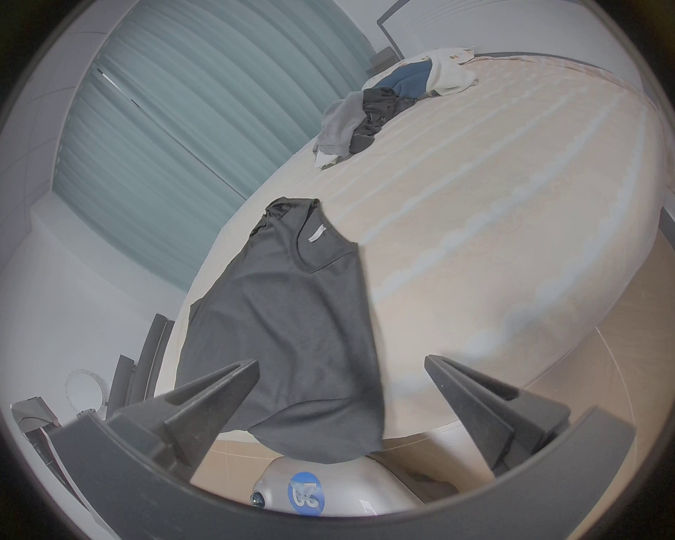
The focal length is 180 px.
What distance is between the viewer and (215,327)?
1.117ft

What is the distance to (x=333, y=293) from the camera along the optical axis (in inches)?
7.43

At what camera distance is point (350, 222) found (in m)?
0.24

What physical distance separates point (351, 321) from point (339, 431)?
0.291 ft

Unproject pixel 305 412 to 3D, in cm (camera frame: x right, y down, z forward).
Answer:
(-2.7, 12.4, 13.3)

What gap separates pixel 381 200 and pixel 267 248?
24.3 cm

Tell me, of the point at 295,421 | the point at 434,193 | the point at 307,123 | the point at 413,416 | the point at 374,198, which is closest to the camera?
the point at 413,416

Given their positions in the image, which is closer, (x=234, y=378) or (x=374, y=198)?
(x=234, y=378)

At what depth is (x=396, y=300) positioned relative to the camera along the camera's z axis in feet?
0.47

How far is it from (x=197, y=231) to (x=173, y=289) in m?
1.06

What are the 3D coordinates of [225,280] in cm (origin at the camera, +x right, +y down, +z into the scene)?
(-30.1, 2.7, 44.6)

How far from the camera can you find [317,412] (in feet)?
0.42

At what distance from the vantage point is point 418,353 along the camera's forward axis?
11.3 cm

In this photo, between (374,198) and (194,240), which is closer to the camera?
(374,198)

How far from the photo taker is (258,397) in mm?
168

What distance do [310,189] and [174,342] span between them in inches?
33.21

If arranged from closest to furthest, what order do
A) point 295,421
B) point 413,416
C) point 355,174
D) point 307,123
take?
point 413,416
point 295,421
point 355,174
point 307,123

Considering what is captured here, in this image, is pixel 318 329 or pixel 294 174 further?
pixel 294 174

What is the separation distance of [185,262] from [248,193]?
4.151 feet

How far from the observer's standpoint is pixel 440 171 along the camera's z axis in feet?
0.62

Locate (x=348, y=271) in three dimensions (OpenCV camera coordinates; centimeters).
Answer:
(1.2, 0.1, 19.2)

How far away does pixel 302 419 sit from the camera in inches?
5.14

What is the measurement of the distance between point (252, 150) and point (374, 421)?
69.78 inches
